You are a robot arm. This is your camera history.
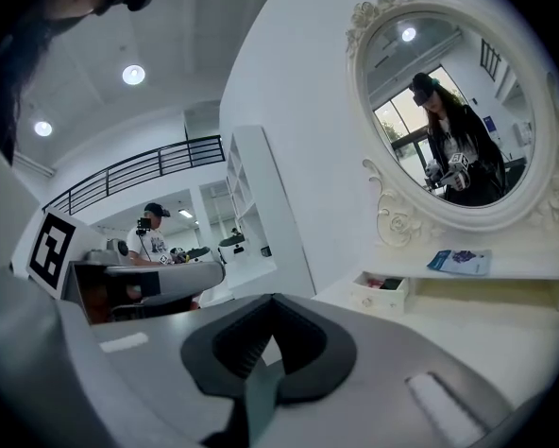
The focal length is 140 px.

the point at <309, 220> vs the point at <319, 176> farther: The point at <309, 220>.
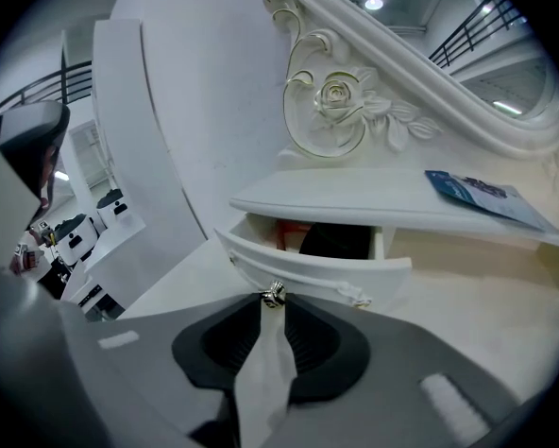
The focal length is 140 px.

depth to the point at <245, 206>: 0.153 m.
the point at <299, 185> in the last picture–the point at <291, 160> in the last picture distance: 0.092 m.
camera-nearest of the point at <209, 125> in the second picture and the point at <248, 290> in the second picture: The point at <248, 290> in the second picture.
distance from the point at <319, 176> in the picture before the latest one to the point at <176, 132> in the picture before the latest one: 4.528 m.
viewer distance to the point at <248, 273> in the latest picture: 0.134 m.
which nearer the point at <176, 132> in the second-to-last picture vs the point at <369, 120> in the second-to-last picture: The point at <369, 120> in the second-to-last picture.
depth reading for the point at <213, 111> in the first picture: 3.460 m.
